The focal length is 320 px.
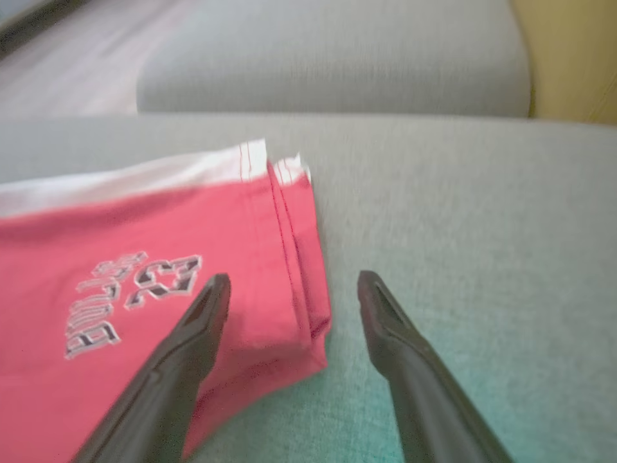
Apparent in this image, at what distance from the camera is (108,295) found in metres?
0.136

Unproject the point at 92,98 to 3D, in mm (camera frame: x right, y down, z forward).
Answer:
(-848, -523, 1218)

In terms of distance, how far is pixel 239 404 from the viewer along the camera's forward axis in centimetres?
11.4

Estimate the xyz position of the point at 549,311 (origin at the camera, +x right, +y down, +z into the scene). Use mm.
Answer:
(102, 34, 135)

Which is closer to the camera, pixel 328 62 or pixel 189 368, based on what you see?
pixel 189 368

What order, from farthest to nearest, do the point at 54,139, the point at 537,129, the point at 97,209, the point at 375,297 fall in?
the point at 54,139, the point at 537,129, the point at 97,209, the point at 375,297

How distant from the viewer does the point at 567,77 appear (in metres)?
0.354

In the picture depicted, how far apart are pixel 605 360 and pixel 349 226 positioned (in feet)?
0.395

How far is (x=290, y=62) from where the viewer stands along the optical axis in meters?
0.413

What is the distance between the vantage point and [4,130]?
0.334 metres

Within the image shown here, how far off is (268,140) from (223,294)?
17.4 cm

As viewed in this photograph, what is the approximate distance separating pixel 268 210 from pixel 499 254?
0.116m

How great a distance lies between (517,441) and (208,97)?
47.3 cm

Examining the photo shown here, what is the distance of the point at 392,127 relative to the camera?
24.8 cm

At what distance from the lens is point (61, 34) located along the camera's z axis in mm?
1850

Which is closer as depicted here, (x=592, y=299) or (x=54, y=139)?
(x=592, y=299)

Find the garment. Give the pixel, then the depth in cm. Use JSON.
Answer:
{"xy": [39, 270], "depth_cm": 15.6}

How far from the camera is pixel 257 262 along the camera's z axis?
0.468 feet
